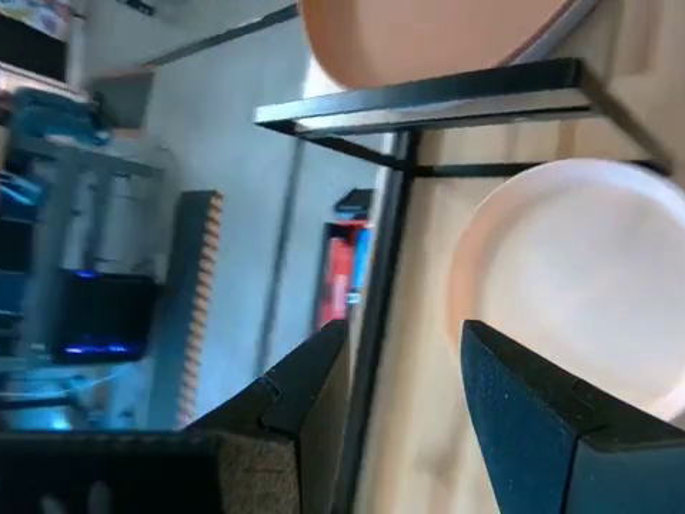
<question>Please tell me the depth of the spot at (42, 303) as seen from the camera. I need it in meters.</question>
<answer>2.6 m</answer>
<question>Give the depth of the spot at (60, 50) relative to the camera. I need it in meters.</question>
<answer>3.4 m</answer>
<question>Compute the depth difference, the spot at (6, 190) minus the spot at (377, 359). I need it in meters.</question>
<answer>2.1 m</answer>
